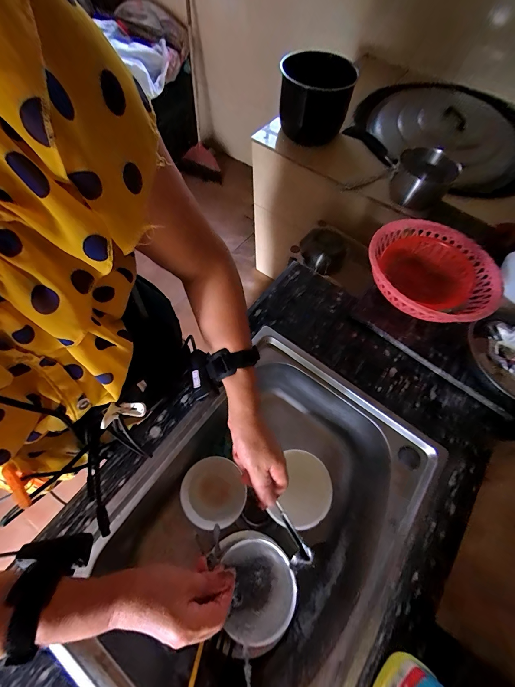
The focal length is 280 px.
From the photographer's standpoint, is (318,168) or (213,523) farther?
(318,168)

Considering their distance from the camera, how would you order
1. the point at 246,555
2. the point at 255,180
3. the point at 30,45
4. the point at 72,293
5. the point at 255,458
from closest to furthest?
1. the point at 30,45
2. the point at 72,293
3. the point at 255,458
4. the point at 246,555
5. the point at 255,180

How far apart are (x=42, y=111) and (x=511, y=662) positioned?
0.649 meters

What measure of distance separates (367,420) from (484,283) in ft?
1.237

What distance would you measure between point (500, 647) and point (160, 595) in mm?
405

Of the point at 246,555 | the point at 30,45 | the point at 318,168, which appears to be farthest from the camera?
the point at 318,168

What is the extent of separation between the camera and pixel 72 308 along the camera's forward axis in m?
0.214

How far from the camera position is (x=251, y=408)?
0.360m

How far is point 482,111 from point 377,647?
1504 millimetres

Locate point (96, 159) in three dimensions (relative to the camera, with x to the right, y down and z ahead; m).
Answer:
(-0.095, -0.109, 0.167)

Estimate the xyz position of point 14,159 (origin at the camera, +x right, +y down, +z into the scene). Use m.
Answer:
(-0.123, -0.093, 0.143)

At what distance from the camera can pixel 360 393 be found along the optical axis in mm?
533

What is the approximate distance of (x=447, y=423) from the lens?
51.9 centimetres

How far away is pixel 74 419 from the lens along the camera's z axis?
0.303 meters

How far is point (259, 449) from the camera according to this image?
355 mm

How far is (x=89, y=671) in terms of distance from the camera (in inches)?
13.94

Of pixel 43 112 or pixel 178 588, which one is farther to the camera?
pixel 178 588

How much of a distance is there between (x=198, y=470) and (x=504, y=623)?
49.6 centimetres

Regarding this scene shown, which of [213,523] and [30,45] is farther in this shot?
[213,523]

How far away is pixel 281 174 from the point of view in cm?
100.7

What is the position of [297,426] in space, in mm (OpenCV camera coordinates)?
(100, 208, 701)

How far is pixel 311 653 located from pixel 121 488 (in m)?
0.365

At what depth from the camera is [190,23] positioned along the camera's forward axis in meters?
1.482
